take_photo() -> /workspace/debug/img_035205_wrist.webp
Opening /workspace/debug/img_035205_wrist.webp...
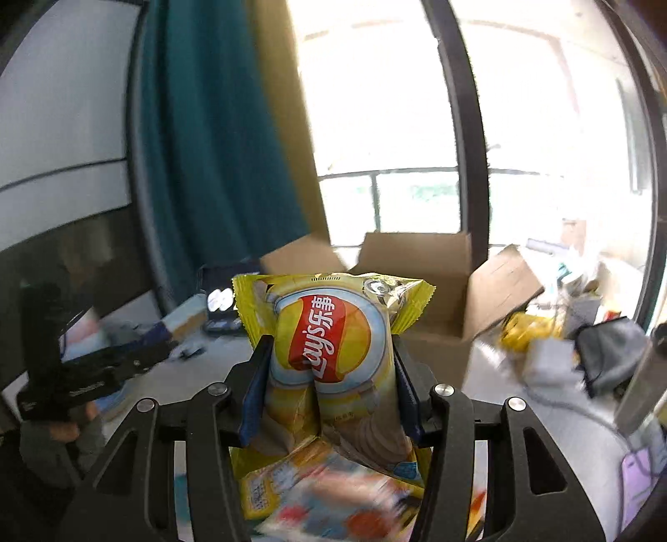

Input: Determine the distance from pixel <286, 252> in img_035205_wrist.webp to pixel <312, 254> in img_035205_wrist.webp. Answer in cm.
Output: 6.6 centimeters
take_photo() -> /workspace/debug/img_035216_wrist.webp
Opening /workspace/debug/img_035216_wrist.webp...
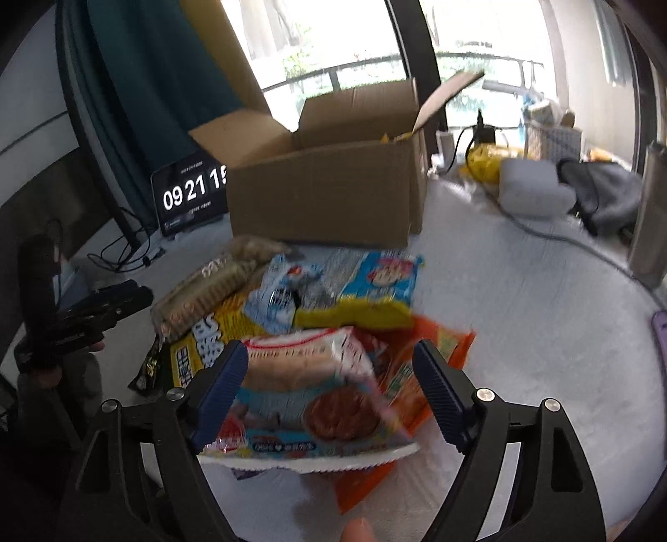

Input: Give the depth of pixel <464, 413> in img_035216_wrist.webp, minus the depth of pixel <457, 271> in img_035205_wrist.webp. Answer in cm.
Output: -41.9 centimeters
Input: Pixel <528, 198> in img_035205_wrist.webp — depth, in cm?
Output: 157.0 centimeters
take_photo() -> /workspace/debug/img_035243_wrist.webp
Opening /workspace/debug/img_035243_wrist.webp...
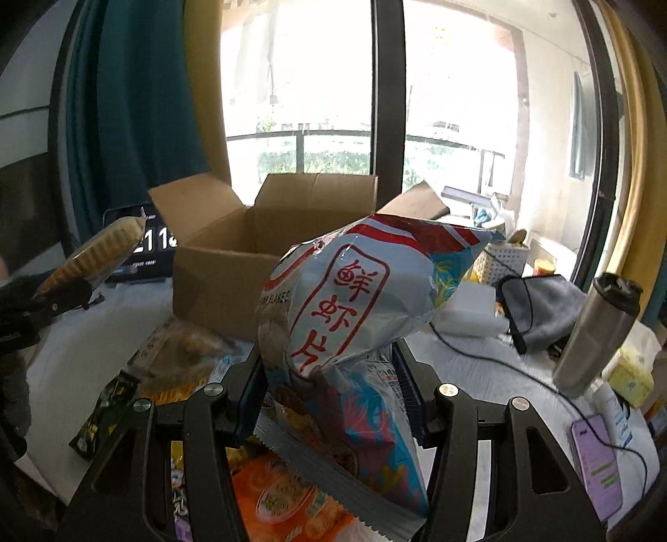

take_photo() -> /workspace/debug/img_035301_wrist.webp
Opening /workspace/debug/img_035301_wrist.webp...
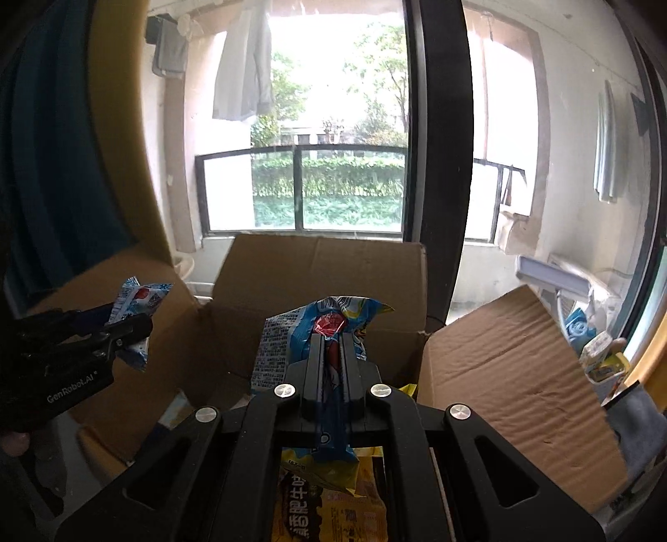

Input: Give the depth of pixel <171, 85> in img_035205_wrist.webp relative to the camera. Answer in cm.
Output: 44.2 centimeters
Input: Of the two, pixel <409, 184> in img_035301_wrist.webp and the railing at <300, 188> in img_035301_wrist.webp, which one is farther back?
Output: The railing at <300, 188> in img_035301_wrist.webp
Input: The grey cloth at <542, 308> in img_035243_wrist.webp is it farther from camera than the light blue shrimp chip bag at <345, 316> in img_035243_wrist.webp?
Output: Yes
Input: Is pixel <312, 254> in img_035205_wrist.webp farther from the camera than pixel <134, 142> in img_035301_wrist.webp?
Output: Yes
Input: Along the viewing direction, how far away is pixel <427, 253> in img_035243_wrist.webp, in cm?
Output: 9.1 centimeters
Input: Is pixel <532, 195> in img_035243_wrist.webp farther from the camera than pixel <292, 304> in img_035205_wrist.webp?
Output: Yes
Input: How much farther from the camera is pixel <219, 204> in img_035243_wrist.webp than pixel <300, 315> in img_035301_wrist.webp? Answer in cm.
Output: 29.5 centimeters
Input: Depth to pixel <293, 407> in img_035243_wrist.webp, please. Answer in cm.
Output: 8.1 centimeters
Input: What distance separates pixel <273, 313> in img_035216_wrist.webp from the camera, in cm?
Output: 21.4 centimeters
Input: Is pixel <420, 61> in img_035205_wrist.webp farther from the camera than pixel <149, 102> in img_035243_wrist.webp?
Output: Yes
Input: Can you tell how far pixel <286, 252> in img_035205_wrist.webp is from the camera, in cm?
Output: 48.3 centimeters
